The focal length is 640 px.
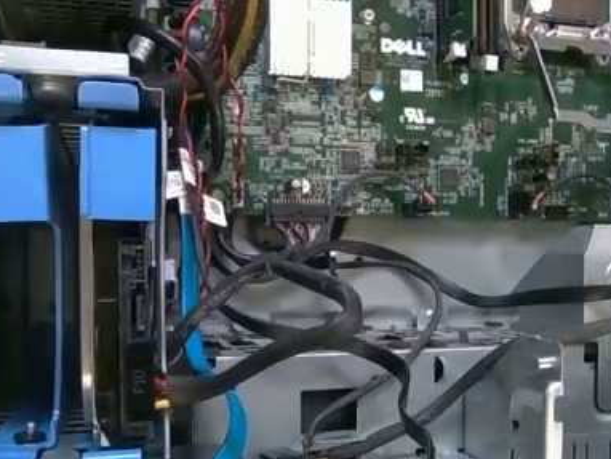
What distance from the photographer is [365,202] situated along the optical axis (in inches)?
13.68

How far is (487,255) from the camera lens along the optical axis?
382 millimetres

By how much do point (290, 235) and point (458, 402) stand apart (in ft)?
0.390

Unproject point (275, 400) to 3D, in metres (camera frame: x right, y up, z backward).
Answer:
(-0.012, -0.068, -0.245)

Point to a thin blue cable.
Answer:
[237,432]

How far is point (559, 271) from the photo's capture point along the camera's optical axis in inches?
12.00

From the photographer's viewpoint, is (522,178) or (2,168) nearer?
(2,168)

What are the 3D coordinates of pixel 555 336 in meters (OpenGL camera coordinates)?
(0.096, -0.042, -0.247)

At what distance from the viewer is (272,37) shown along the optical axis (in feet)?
1.088

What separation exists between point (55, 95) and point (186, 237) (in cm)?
8.6

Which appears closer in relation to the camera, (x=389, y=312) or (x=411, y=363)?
(x=411, y=363)

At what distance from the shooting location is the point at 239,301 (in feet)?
1.098

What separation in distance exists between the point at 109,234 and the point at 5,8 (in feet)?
0.370

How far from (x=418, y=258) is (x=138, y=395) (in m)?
0.224

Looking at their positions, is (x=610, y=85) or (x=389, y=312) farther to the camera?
(x=610, y=85)

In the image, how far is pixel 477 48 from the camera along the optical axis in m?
0.356

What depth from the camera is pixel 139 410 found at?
0.583 ft

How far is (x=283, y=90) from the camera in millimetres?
337
